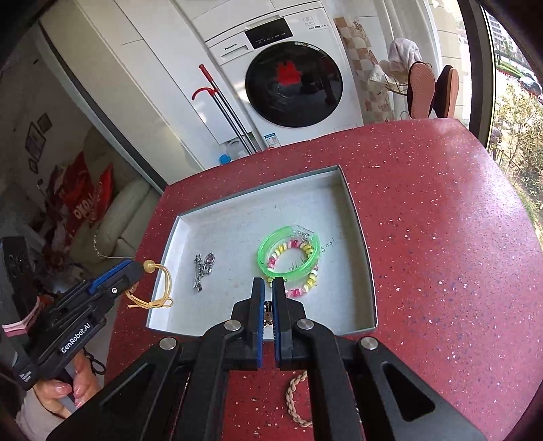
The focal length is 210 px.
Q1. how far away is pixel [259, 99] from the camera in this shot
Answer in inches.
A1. 36.8 in.

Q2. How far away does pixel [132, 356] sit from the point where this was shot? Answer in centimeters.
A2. 26.8 cm.

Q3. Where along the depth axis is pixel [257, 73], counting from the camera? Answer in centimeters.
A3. 80.7 cm.

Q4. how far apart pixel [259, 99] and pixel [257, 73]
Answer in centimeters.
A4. 15.5 cm.

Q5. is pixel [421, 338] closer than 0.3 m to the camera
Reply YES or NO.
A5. YES.

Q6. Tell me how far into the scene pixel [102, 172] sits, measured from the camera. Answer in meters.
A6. 1.190 m.

